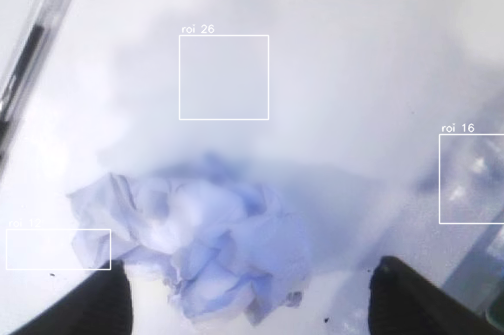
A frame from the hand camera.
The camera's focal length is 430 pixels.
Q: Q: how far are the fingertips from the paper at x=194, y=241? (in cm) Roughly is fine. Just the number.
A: 2
